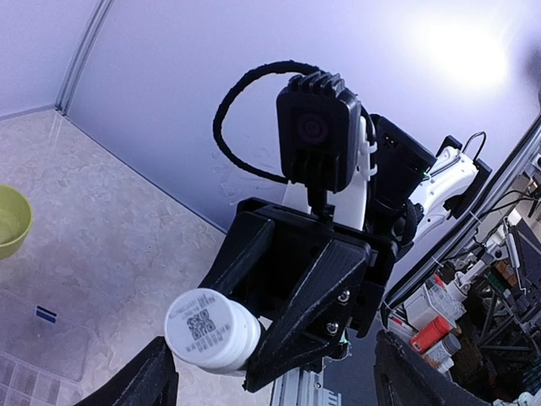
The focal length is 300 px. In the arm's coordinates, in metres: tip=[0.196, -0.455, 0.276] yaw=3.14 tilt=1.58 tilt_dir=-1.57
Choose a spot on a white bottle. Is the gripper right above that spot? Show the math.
White bottle: at (213, 333)
Spot straight below the gripper: (264, 361)
Offset right in the picture: about -0.023 m
Offset up in the picture: about -0.003 m
Picture right, in the arm's axes = (cos(yaw), sin(yaw)) = (cos(3.14), sin(3.14)) = (-1.000, 0.002)
Picture up, in the arm's axes = (-sin(yaw), cos(yaw)) = (-0.002, -1.000)
Move = offset right * picture right + offset up * picture up = -0.023 * (-1.000, 0.002) + (-0.003) * (-0.002, -1.000) = (0.023, 0.003) m
New position = tip + move = (0.196, -0.455) + (0.023, 0.003) = (0.219, -0.452) m
Distance to move = sqrt(0.023^2 + 0.003^2) = 0.023 m
Lined up (within 0.02 m)? 0.023 >= 0.02, so no
